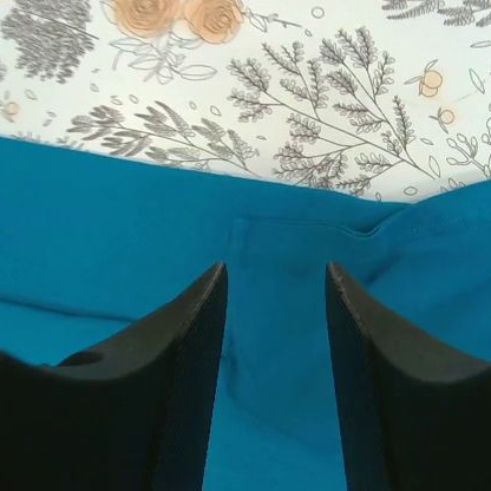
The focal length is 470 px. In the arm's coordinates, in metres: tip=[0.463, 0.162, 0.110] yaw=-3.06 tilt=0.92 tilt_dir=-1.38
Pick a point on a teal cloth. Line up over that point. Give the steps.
Teal cloth: at (78, 208)
Spot straight below the gripper: (301, 257)
Offset right in the picture: about -0.123 m
Offset up in the picture: about 0.026 m
Picture right, in the arm's axes = (cos(yaw), sin(yaw)) = (cos(-3.06), sin(-3.06)) = (-0.997, -0.082)
Picture up, in the arm's axes = (-sin(yaw), cos(yaw)) = (0.082, -0.997)
Move = offset right * picture right + offset up * picture up = -0.123 * (-0.997, -0.082) + 0.026 * (0.082, -0.997) = (0.125, -0.016) m
Goal = tip + move = (0.463, 0.162) + (0.125, -0.016) = (0.588, 0.146) m
Length of the move = sqrt(0.125^2 + (-0.016)^2) = 0.126 m
Lined up before moving (within 0.02 m)? 0.126 >= 0.02, so no
